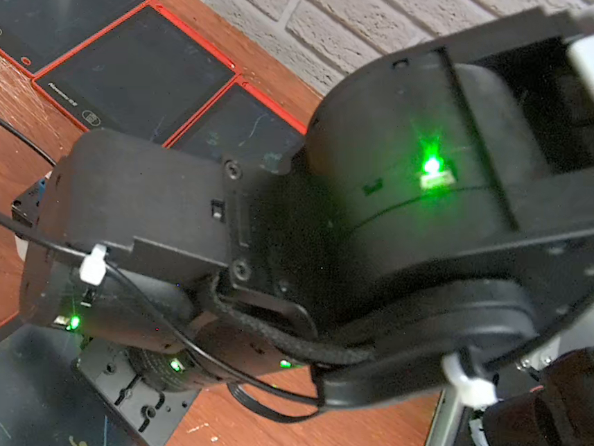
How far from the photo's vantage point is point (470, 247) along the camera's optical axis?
0.465ft

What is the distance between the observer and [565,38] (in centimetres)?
16.3

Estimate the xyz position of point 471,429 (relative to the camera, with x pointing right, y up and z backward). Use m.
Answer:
(0.145, -0.173, -0.470)

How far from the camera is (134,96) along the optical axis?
19.06 inches

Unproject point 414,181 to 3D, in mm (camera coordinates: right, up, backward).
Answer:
(29, 10, -148)

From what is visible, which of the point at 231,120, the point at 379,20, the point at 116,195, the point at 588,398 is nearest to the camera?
the point at 116,195

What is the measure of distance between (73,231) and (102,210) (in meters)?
0.012

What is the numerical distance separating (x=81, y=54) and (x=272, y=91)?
230 mm

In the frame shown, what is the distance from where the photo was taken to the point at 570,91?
160mm

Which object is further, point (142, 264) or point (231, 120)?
point (231, 120)

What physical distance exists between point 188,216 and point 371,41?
513 millimetres

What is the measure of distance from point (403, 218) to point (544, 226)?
0.031 meters

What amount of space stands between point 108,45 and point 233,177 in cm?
41.5

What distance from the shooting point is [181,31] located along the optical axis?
0.573 metres

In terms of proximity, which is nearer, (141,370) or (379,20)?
(141,370)

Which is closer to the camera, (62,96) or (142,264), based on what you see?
(142,264)

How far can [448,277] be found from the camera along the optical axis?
150 millimetres

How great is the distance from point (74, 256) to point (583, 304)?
0.517 ft

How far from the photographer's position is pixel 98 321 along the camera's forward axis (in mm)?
169

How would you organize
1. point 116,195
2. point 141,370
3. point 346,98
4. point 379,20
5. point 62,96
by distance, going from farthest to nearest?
point 379,20 → point 62,96 → point 141,370 → point 346,98 → point 116,195

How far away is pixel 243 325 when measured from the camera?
0.504 ft

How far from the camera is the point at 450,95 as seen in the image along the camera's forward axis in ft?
0.516

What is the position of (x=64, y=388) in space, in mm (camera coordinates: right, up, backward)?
(-168, -115, -306)
